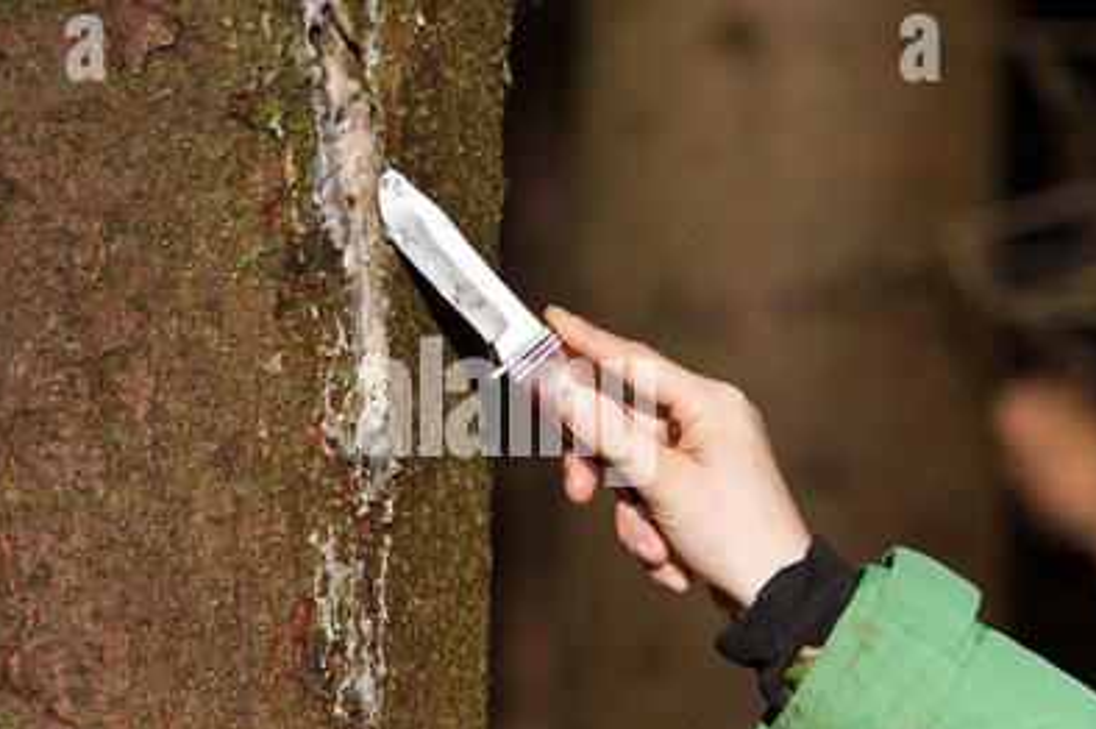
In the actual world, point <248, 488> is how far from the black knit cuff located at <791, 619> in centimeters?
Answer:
22.4 centimetres
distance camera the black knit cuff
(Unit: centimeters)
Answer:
84.8 centimetres
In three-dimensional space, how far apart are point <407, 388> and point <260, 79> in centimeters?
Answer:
13.0 centimetres
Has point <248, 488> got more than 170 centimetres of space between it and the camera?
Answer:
no
